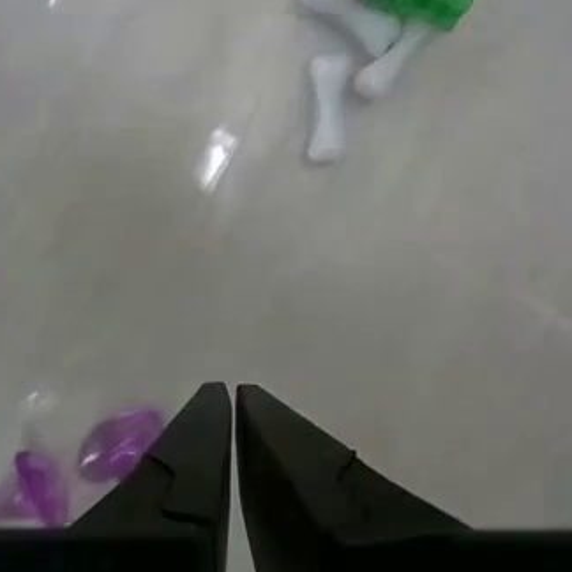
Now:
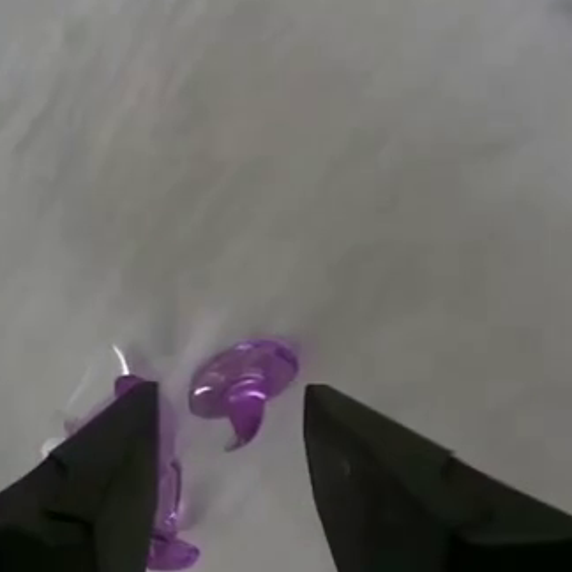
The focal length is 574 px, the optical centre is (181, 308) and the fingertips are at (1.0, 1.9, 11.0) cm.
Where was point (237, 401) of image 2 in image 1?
[116, 461]
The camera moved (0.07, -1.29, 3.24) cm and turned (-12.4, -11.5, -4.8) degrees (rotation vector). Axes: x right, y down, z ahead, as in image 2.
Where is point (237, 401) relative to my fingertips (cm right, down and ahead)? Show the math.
In image 1: (116, 461)
Lens distortion: small
Corrected for the turn = (116, 461) rotated by (12.4, 11.5, 4.8) degrees = (225, 332)
Shift in y = 332 − 401 = -69 px
Pixels from centre = 332 − 308 = 24 px
Depth = (focal length × move down − pixels from centre × move ahead) / shift = (574 × (-1.29) − 24 × 3.24) / (-69) = (-740.46 − 77.76) / (-69) = -818.22 / (-69) = 11.9 cm
Right of the camera = (x − centre x) × depth / focal length = (237 − 181) × 11.9 / 574 = 1.2 cm
Down from the camera = (y − centre y) × depth / focal length = (401 − 308) × 11.9 / 574 = 1.9 cm
From the fingertips = (right, down, depth) − fingertips = (1.2, 1.9, 11.9) − (1.0, 1.9, 11.0) = (0.2, 0.0, 0.9) cm
Between the fingers? maybe
